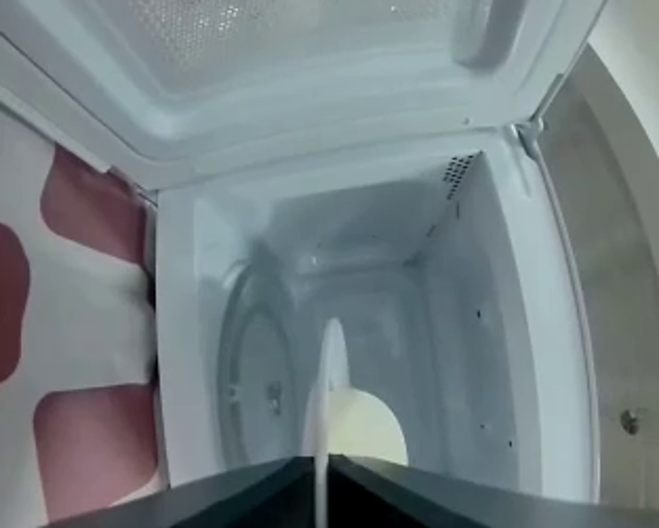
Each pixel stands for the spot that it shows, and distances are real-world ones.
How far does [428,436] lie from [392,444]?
0.272m

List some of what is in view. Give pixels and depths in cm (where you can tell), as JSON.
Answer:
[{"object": "plate", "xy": [325, 386]}, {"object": "food", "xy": [369, 432], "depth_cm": 13.9}]

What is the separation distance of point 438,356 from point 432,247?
13.9cm

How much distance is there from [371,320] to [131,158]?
33.6 cm

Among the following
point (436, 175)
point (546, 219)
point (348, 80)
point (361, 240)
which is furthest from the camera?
point (361, 240)

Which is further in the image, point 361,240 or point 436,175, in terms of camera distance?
point 361,240

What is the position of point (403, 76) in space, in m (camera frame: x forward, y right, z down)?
(0.134, 0.033, -0.085)

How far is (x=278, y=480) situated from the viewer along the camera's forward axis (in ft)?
0.269

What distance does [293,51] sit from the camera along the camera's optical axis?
0.124 metres

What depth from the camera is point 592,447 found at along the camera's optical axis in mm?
127

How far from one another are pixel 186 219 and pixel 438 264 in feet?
0.832

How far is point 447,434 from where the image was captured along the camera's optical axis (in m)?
0.344

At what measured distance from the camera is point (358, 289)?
423 millimetres

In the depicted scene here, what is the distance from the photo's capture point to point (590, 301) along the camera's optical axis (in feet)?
0.477

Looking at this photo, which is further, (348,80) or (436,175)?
(436,175)

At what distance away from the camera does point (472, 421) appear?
0.300 meters

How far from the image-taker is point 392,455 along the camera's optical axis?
13.8 cm

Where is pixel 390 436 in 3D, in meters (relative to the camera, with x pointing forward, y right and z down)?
(0.142, 0.031, 0.084)
